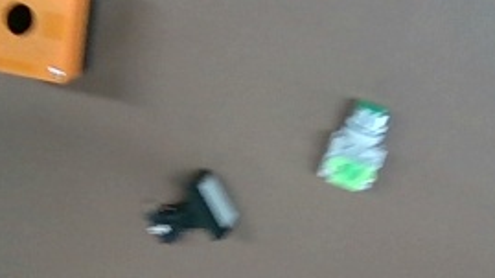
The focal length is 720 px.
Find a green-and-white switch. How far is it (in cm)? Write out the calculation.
Pixel: (354, 148)
Edge pixels: (341, 188), (375, 103)
Span in pixels = √((375 - 341)² + (188 - 103)²) = 92 px
True span ≈ 6.8 cm
Depth = focal length × true span / span in pixels = 720 × 6.8 / 92 = 53.2 cm
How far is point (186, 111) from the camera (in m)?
0.56
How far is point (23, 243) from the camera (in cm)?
58.9
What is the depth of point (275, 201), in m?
0.57
